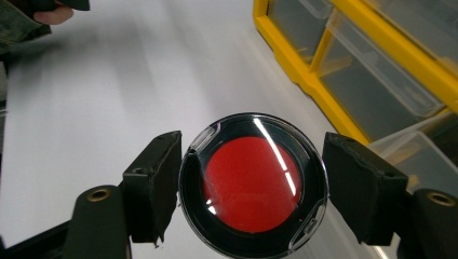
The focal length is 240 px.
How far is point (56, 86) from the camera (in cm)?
29.4
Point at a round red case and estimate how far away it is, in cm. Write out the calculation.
Pixel: (253, 185)
Endpoints: (179, 185), (326, 185)
Size in pixels = 326 - 179 = 147 px
Real size: about 5.0 cm
Depth = focal length * real size / size in pixels = 240 * 5.0 / 147 = 8.2 cm
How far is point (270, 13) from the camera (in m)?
0.323
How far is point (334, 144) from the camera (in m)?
0.091
